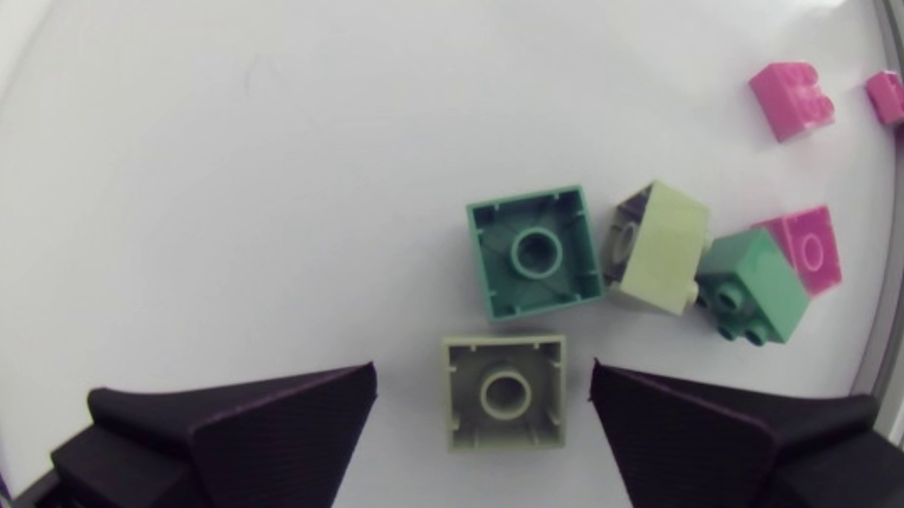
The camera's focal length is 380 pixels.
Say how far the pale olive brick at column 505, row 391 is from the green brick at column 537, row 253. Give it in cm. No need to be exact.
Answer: 4 cm
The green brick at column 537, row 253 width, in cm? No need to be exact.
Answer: 3 cm
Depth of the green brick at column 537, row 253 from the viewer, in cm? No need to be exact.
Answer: 10 cm
